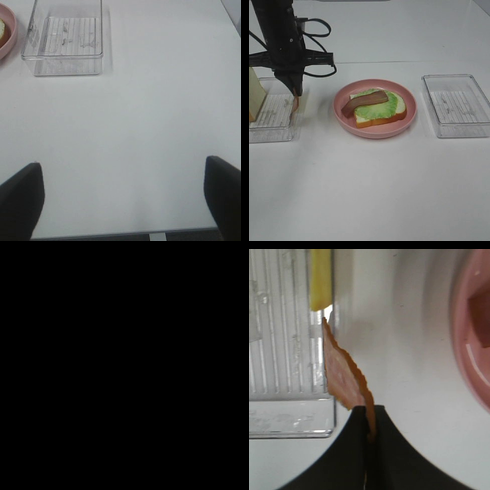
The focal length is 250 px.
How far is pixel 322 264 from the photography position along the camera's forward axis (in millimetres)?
194

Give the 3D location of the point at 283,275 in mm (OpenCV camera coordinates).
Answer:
(-70, -77, 200)

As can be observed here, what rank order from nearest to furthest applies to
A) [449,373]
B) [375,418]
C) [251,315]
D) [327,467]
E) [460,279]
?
[327,467] < [375,418] < [460,279] < [251,315] < [449,373]

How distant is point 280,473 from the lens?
26.2 cm

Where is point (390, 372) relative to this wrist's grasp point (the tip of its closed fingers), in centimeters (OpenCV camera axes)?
(2.1, -2.3, 10.7)

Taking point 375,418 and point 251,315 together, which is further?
point 251,315

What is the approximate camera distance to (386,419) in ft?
0.34

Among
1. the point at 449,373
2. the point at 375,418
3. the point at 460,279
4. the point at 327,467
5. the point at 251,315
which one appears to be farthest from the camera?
the point at 449,373

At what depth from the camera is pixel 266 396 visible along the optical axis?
0.23 metres

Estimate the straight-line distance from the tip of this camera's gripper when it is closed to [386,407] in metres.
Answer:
0.12

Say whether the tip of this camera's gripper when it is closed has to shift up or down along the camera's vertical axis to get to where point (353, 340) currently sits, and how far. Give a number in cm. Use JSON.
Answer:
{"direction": "up", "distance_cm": 5.2}

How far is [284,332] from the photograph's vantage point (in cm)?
21.5

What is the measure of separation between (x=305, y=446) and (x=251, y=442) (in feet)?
0.17

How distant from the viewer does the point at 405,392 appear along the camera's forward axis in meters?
0.24

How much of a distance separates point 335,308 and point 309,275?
33 millimetres

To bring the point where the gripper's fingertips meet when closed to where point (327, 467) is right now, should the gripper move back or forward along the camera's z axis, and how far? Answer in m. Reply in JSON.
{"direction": "back", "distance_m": 0.051}

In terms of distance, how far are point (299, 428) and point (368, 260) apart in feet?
0.47

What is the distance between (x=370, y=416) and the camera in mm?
105

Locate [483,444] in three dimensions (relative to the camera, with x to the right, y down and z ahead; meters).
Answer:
(0.115, 0.075, 0.257)

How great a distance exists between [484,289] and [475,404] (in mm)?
108

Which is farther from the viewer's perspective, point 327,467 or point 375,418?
point 375,418

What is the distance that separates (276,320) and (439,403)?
0.17 meters

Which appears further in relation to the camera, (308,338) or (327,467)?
(308,338)

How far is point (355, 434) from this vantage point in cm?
9.1

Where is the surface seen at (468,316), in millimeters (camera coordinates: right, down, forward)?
(79, -42, 197)

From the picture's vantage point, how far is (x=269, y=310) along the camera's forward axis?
209 mm
